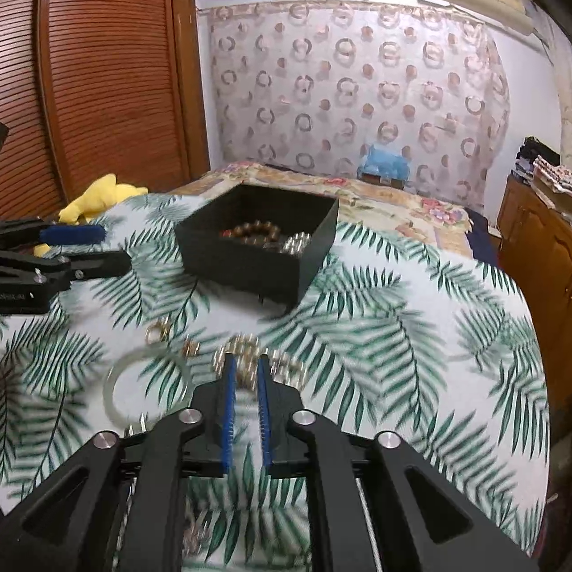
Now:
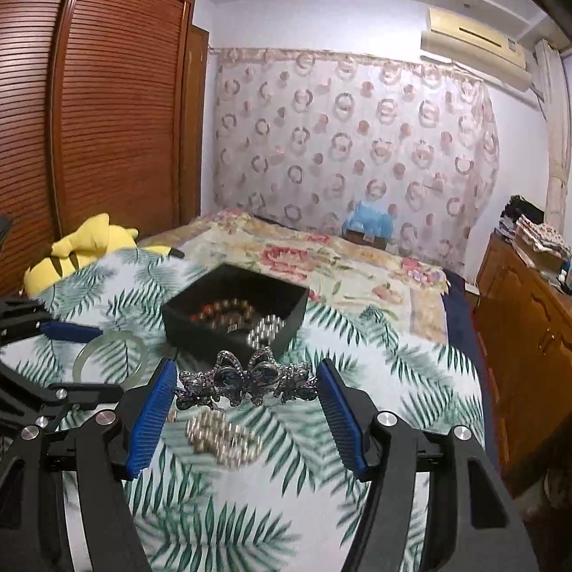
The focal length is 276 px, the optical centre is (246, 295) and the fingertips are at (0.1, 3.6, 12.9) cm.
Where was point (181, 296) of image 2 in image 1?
[197, 215]
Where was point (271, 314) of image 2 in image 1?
[299, 232]
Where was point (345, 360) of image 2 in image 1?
[387, 276]
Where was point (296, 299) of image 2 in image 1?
[324, 211]
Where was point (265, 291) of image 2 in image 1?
[289, 209]
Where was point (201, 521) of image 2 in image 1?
[238, 479]
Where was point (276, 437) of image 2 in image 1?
[323, 362]
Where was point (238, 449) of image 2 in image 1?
[279, 380]
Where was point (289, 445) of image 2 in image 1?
[339, 370]
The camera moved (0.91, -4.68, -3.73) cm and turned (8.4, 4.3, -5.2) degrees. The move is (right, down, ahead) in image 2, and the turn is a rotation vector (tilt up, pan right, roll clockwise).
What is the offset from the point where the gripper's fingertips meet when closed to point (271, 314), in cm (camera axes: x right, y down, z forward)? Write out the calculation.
In image 1: (299, 232)
Lens distortion: small
Without the rotation = (299, 232) rotated by (-8.4, -4.3, 5.2) degrees = (280, 278)
Disparity in y = 278 - 314 = -36 px
Pixels from centre = 278 - 295 = -17 px
Depth = (focal length * move down - pixels from centre * move ahead) / disparity = (276 * (-4.68) - (-17) * (-3.73)) / (-36) = (-1291.68 - 63.41) / (-36) = -1355.09 / (-36) = 37.6 cm
Right of the camera = (x - centre x) * depth / focal length = (271 - 246) * 37.6 / 276 = 3.4 cm
Down from the camera = (y - centre y) * depth / focal length = (314 - 295) * 37.6 / 276 = 2.6 cm
Offset = (right, down, depth) - fingertips = (3.4, 2.6, 37.6) - (0.1, 3.6, 12.9) = (3.3, -1.0, 24.7) cm
Would the fingertips close on that exact spot? no
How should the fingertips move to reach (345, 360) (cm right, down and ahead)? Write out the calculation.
In image 1: (387, 276)
Lens distortion: too large to triangulate
Estimated depth: about 30.9 cm
Right of the camera: about 11.8 cm
Down from the camera: about 7.7 cm
Offset = (right, down, depth) - fingertips = (11.8, 7.7, 30.9) - (0.1, 3.6, 12.9) = (11.7, 4.1, 18.0) cm
Would the fingertips close on that exact spot? no
